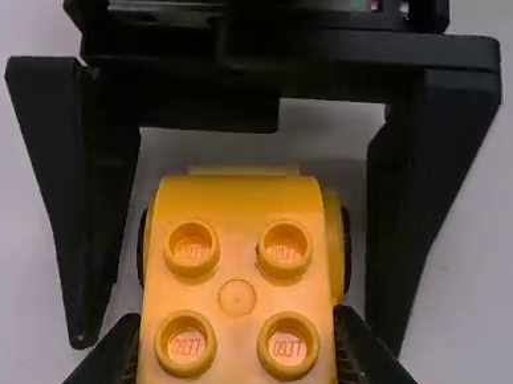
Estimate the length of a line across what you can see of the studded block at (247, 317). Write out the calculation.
True size ≈ 3.2 cm
Opposite edges: (142, 315), (331, 319)
Size in the image = √((331 − 142)² + (319 − 315)²) = 189 px
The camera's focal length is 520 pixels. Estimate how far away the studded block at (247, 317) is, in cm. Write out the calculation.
Depth = focal length × true size / size in the image = 520 × 3.2 / 189 = 8.8 cm
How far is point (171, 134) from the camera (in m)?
0.211
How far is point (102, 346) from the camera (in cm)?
7.7
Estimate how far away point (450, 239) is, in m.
0.174
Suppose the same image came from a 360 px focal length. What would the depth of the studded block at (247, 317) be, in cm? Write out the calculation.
Depth = focal length × true size / size in the image = 360 × 3.2 / 189 = 6.1 cm
